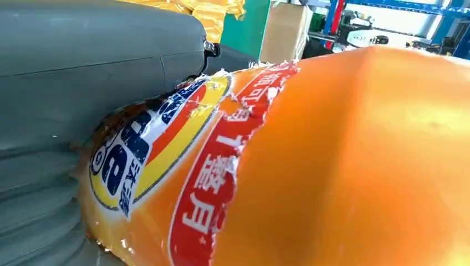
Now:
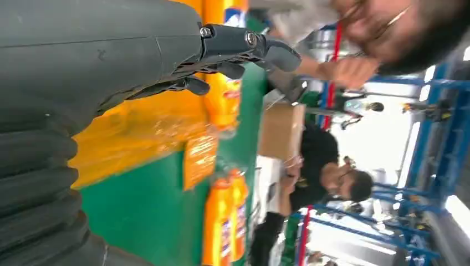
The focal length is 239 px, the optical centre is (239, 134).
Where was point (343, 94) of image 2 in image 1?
[347, 25]
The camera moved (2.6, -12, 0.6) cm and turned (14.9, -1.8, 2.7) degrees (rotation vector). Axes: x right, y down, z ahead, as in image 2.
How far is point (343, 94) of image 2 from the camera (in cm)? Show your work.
Match in image 1: (347, 25)
Lens distortion: small
Without the rotation = (347, 25) rotated by (-14.9, 1.8, -2.7) degrees = (344, 88)
Shift in y = 88 − 94 = -6 px, too small to triangulate
Depth ≈ 335.4 cm
